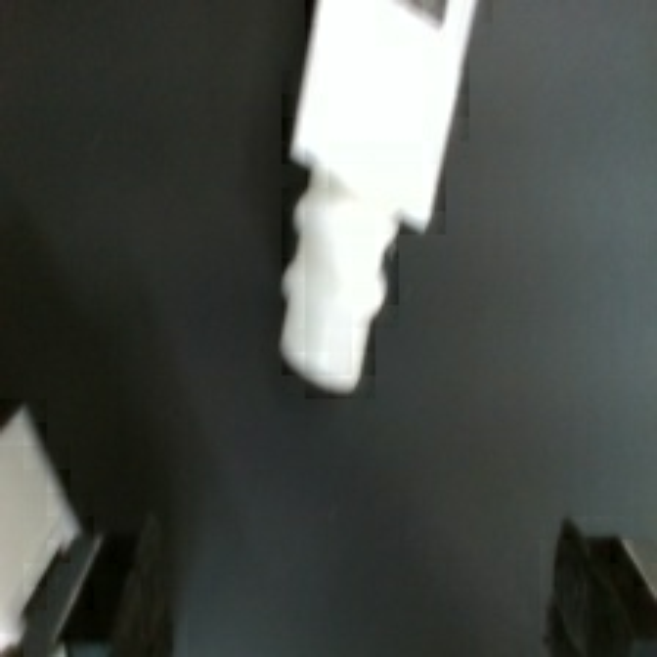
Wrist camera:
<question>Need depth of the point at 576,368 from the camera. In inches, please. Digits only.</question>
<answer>5.4</answer>
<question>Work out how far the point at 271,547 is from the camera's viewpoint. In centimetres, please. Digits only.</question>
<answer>13.8</answer>
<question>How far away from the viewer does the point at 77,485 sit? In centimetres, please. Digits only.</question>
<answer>13.1</answer>
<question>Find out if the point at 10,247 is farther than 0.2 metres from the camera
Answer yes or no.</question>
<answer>no</answer>
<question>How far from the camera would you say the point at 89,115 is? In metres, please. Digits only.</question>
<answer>0.120</answer>
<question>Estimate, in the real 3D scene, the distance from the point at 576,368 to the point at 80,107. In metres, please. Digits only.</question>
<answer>0.143</answer>
